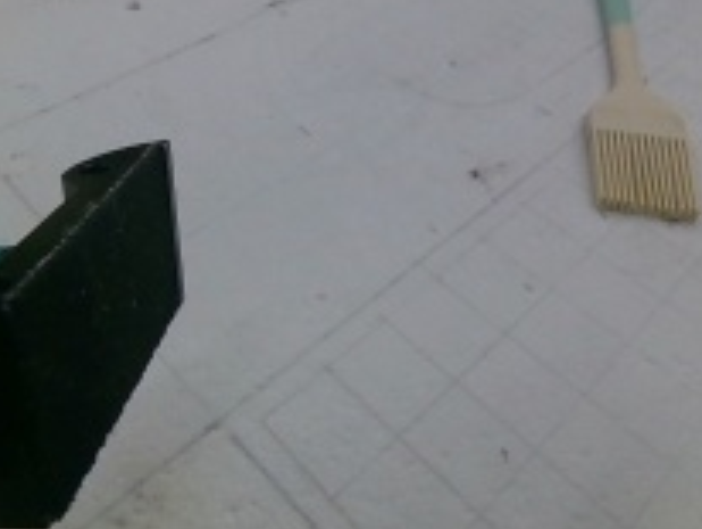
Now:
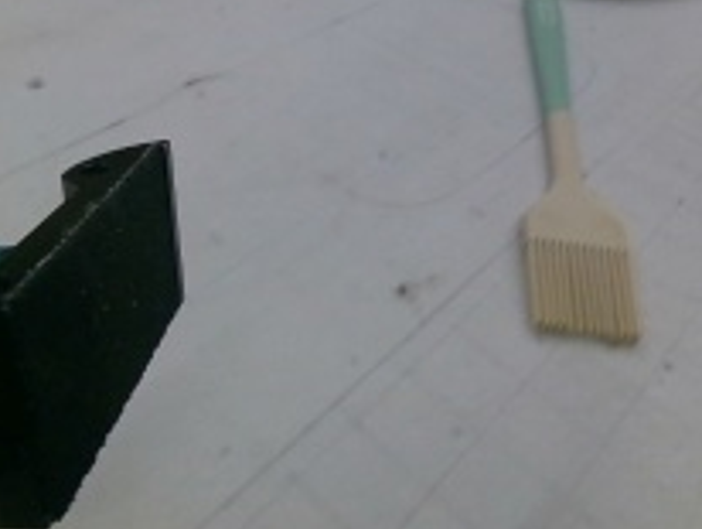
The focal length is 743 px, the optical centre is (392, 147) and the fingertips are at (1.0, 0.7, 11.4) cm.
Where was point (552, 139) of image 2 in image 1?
[614, 49]
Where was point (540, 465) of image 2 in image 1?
[605, 316]
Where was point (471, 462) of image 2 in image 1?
[542, 311]
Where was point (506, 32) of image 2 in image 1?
out of view
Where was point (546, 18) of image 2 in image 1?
out of view
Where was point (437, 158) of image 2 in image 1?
[505, 65]
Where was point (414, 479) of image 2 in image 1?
[490, 322]
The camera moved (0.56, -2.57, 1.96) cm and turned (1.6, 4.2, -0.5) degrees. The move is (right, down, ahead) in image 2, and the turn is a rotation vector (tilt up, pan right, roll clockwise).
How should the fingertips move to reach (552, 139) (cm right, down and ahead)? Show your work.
In image 1: (614, 49)
Lens distortion: small
Without the rotation = (614, 49) rotated by (-1.6, -4.2, 0.5) degrees = (556, 73)
Disparity in y = 73 - 139 = -66 px
Pixels from centre = 73 - 147 = -74 px
Depth = (focal length × move down - pixels from centre × move ahead) / disparity = (743 × (-2.57) - (-74) × 1.96) / (-66) = (-1909.51 - (-145.04)) / (-66) = -1764.47 / (-66) = 26.7 cm
Right of the camera = (x - centre x) × depth / focal length = (552 - 392) × 26.7 / 743 = 5.7 cm
Down from the camera = (y - centre y) × depth / focal length = (139 - 147) × 26.7 / 743 = -0.3 cm
From the fingertips = (right, down, depth) - fingertips = (5.7, -0.3, 26.7) - (1.0, 0.7, 11.4) = (4.7, -1.0, 15.3) cm
If I closed now, would that point be between the fingertips? no
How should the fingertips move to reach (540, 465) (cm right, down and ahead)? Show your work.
In image 1: (605, 316)
Lens distortion: small
Without the rotation = (605, 316) rotated by (-1.6, -4.2, 0.5) degrees = (547, 336)
Disparity in y = 336 - 465 = -129 px
Pixels from centre = 336 - 147 = 189 px
Depth = (focal length × move down - pixels from centre × move ahead) / disparity = (743 × (-2.57) - 189 × 1.96) / (-129) = (-1909.51 - 370.44) / (-129) = -2279.95 / (-129) = 17.7 cm
Right of the camera = (x - centre x) × depth / focal length = (540 - 392) × 17.7 / 743 = 3.5 cm
Down from the camera = (y - centre y) × depth / focal length = (465 - 147) × 17.7 / 743 = 7.6 cm
From the fingertips = (right, down, depth) - fingertips = (3.5, 7.6, 17.7) - (1.0, 0.7, 11.4) = (2.5, 6.9, 6.3) cm
If I closed now, would that point be between the fingertips? no
